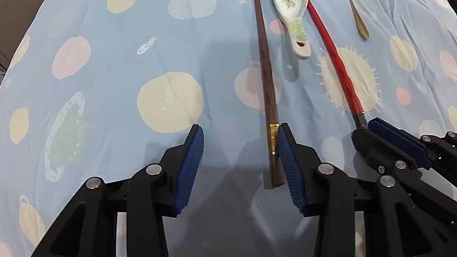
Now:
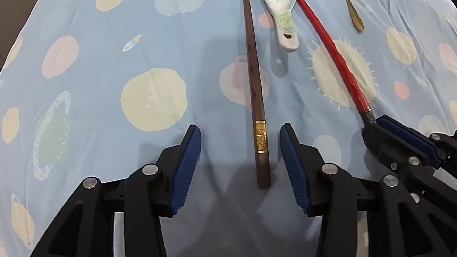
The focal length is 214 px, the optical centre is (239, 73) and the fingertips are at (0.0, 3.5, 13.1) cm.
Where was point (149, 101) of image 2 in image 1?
[165, 104]
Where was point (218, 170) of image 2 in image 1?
[233, 171]
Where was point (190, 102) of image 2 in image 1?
[206, 105]
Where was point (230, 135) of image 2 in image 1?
[245, 137]
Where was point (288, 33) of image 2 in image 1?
[300, 41]
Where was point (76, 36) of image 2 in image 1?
[88, 38]
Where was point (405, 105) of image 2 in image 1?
[406, 110]
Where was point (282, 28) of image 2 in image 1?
[294, 36]
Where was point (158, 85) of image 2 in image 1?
[174, 89]
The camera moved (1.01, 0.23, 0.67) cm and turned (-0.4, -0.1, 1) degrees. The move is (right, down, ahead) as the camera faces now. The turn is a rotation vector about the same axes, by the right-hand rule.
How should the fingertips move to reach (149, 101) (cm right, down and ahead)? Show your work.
In image 1: (165, 104)
Lens distortion: too large to triangulate
Depth ≈ 13.2 cm
Right of the camera ≈ -6.0 cm
Down from the camera ≈ 1.9 cm
Offset = (right, down, depth) − fingertips = (-6.0, 1.9, 13.2) − (0.0, 3.5, 13.1) = (-6.0, -1.6, 0.1) cm
Between the fingers? no
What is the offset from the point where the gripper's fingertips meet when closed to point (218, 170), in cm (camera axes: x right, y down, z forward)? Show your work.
In image 1: (233, 171)
Lens distortion: too large to triangulate
Depth ≈ 11.3 cm
Right of the camera ≈ -1.2 cm
Down from the camera ≈ 5.6 cm
Offset = (right, down, depth) − fingertips = (-1.2, 5.6, 11.3) − (0.0, 3.5, 13.1) = (-1.2, 2.1, -1.8) cm
Between the fingers? maybe
